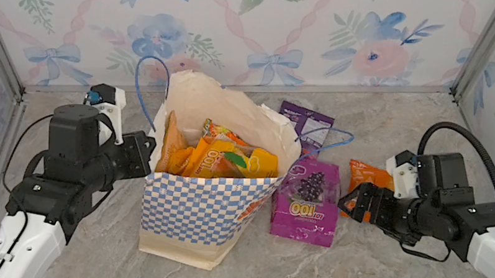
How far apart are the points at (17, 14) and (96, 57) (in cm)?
20.7
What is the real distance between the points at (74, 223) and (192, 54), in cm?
70.9
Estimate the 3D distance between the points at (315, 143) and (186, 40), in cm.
40.5
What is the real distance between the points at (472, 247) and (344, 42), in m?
0.69
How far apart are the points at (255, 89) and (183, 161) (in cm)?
40.1
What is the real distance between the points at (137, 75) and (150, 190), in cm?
18.8
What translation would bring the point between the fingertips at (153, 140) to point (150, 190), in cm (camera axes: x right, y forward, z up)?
-0.1, -3.1, -8.1
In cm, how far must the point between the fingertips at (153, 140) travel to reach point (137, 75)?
11.5
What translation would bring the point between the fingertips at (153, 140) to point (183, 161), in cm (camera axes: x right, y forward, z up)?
4.1, 15.4, -4.3
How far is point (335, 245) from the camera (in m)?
0.95
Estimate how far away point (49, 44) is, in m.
1.16
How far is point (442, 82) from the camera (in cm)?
125.9
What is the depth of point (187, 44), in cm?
116.8
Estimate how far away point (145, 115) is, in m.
0.78
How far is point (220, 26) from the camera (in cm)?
112.0
